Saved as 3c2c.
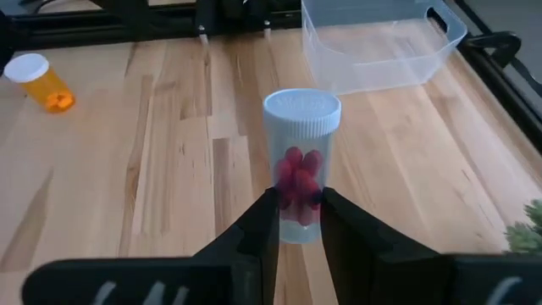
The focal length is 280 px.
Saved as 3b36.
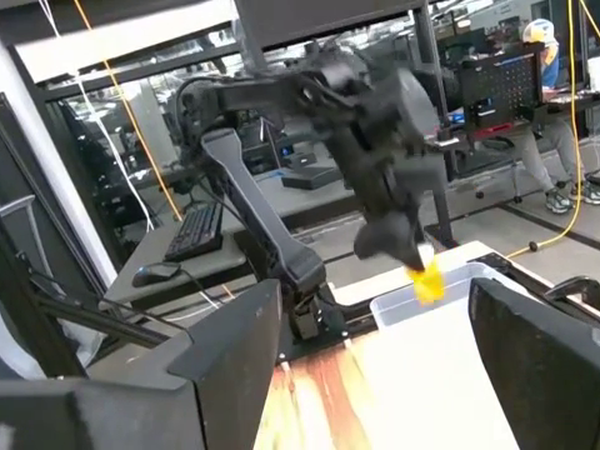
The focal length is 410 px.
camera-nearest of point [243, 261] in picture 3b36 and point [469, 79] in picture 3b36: point [243, 261] in picture 3b36
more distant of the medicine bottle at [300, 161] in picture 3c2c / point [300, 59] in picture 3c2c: point [300, 59] in picture 3c2c
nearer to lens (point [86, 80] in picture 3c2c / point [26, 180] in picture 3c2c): point [26, 180] in picture 3c2c
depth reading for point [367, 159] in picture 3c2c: 33.0 centimeters
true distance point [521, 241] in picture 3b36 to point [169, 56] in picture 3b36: 296.4 centimeters
